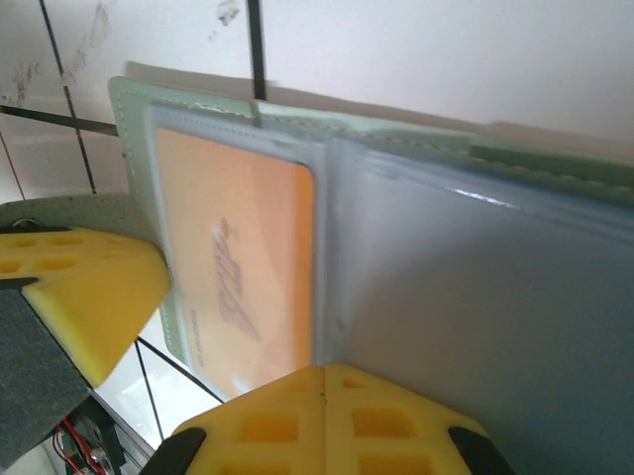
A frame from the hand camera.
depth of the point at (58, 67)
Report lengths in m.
About 0.138 m
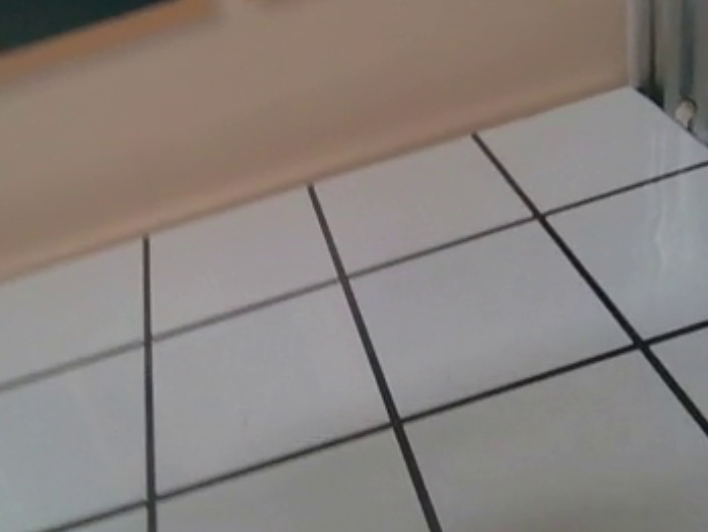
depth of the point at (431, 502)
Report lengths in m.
About 0.278 m
